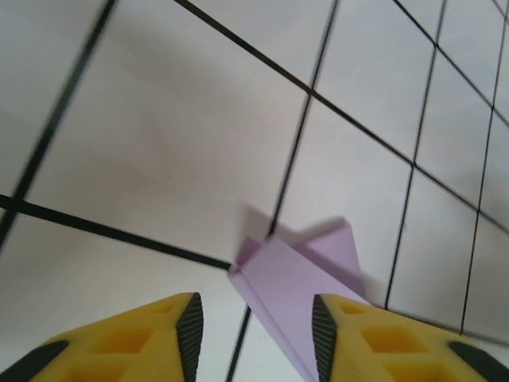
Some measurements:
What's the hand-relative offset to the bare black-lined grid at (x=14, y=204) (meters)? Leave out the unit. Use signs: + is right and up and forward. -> (-0.079, 0.024, 0.019)
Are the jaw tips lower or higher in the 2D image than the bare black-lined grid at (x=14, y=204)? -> lower
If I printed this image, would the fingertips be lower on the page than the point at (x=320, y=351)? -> no
